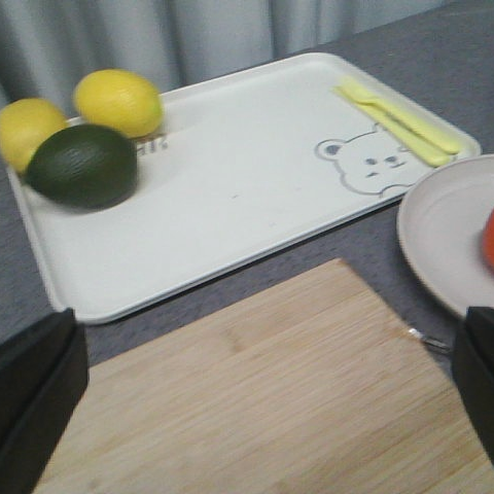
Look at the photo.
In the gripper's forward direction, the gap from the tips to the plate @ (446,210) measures 11.2 inches.
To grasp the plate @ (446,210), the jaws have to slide right.
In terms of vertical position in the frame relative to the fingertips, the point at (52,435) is further down.
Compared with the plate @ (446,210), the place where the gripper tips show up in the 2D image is lower.
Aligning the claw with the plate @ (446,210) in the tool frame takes 5.7 inches to the right and 2.3 inches down.
